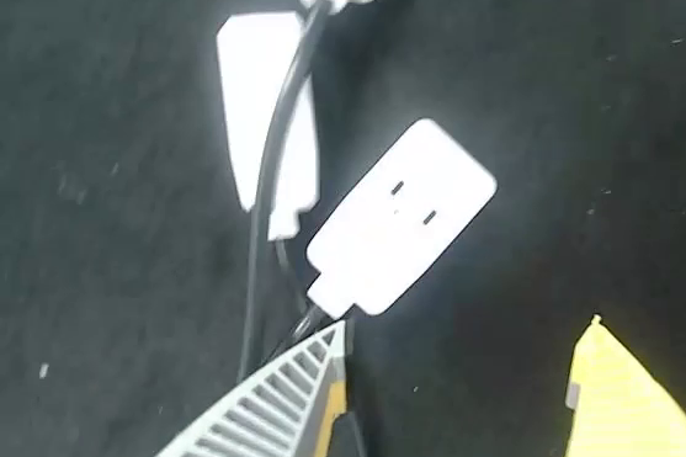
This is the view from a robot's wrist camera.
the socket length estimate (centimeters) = 5.9
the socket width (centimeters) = 2.9
